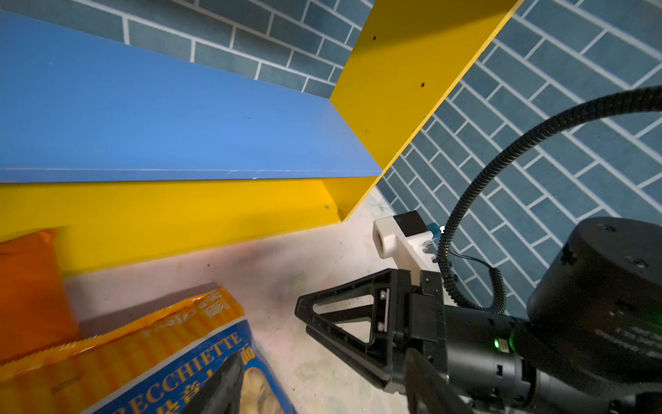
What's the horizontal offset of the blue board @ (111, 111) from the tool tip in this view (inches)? 7.6 in to the left or so.
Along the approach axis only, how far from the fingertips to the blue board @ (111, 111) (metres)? Still 0.178 m.
